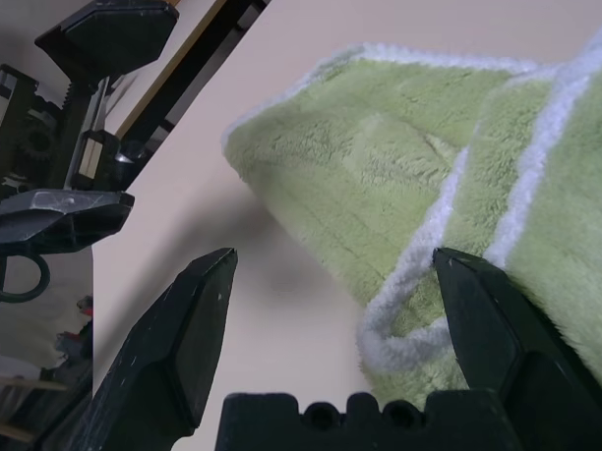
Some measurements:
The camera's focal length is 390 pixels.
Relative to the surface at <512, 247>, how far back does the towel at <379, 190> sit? 2.6 inches.
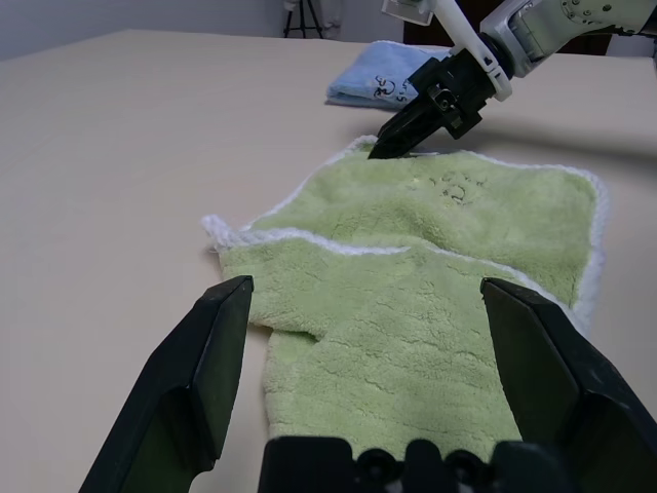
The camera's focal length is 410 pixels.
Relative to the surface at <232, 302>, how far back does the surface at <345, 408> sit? 3.1 inches.
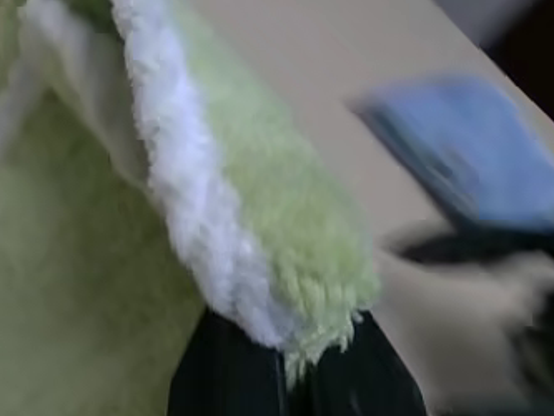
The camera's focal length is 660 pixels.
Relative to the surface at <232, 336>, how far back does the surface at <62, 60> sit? 1.1 inches.
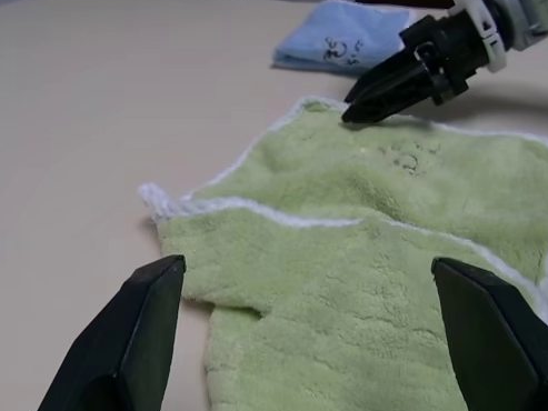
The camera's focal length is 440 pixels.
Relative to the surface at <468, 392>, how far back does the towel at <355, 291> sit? 4.9 inches.
